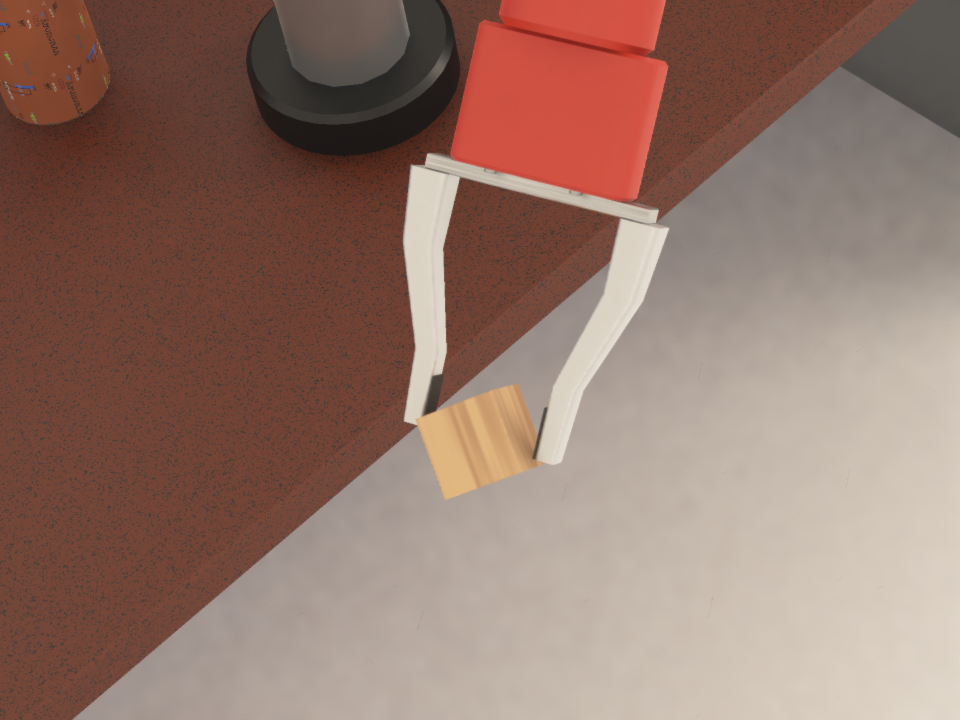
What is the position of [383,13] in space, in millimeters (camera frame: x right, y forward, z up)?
(-54, 1267, 196)

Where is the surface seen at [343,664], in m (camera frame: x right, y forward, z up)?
(-0.110, 1.810, -0.246)

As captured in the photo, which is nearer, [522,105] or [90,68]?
[522,105]

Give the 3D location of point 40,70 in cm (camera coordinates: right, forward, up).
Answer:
(-25.7, 131.3, 16.9)

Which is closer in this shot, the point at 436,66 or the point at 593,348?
the point at 593,348

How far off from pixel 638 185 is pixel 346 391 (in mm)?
410

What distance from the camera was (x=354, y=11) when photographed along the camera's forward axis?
49.24 inches

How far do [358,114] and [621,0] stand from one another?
1.632 ft

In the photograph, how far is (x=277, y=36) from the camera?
1325mm

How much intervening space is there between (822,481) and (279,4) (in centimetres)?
77.2

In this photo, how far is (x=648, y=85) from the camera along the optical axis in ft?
2.652

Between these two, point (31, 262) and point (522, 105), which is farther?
point (31, 262)

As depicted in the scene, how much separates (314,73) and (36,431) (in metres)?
0.261

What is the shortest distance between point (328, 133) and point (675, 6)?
227mm

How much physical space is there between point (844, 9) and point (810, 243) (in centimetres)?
69.0

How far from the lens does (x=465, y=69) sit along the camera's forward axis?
1.338 metres

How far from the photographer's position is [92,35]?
1335 millimetres

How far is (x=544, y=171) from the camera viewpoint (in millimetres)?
819

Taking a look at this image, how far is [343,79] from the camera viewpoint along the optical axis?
1290 millimetres

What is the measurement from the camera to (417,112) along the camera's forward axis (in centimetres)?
129.5

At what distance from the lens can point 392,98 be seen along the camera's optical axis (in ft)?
4.209
